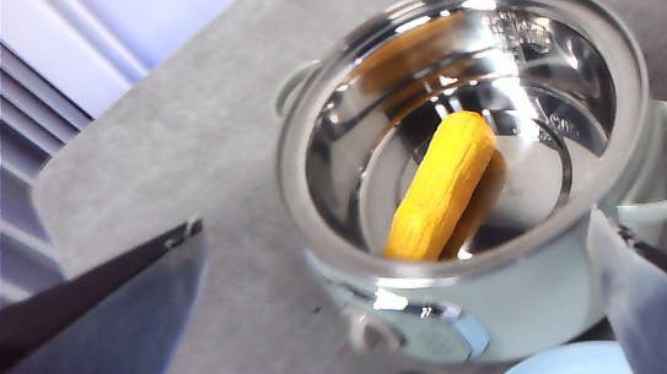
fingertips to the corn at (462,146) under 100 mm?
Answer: nope
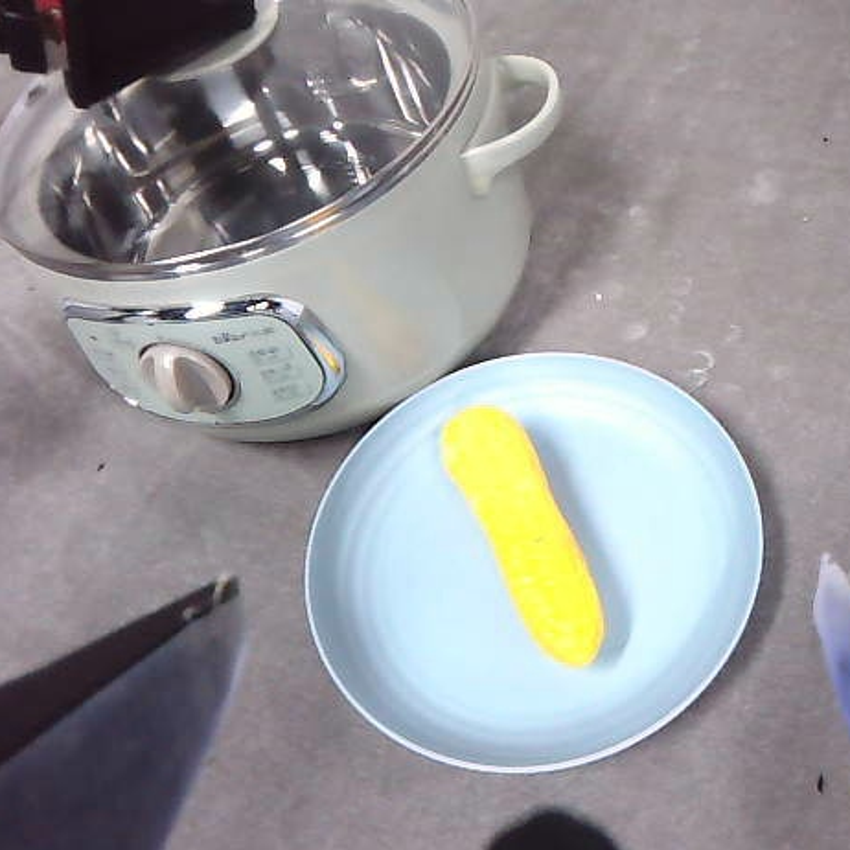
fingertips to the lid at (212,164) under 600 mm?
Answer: yep
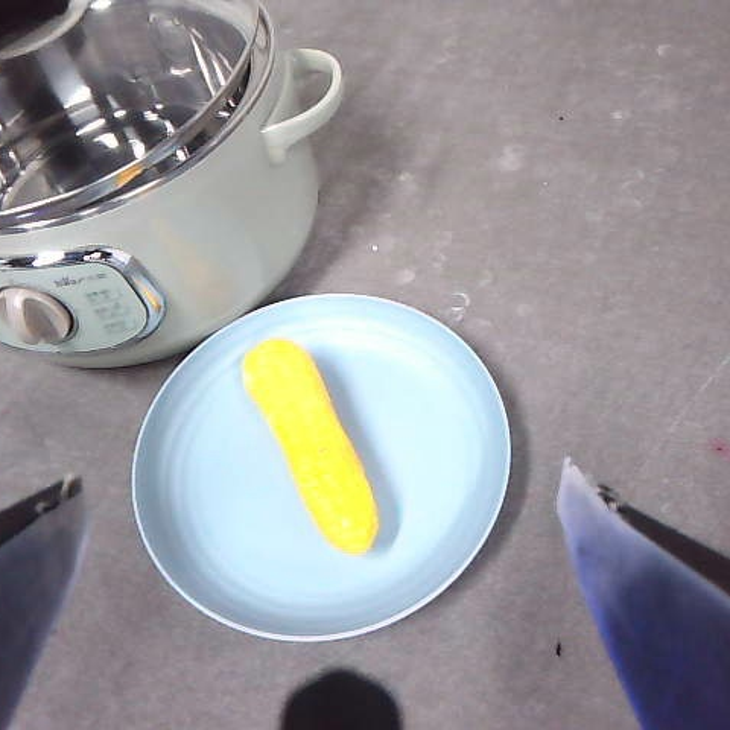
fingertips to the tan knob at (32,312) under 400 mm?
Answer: yep
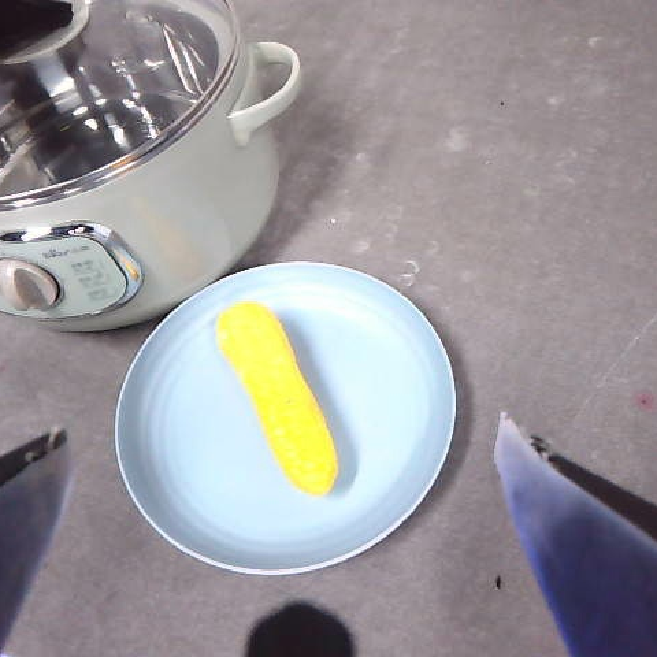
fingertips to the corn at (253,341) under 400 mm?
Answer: yep
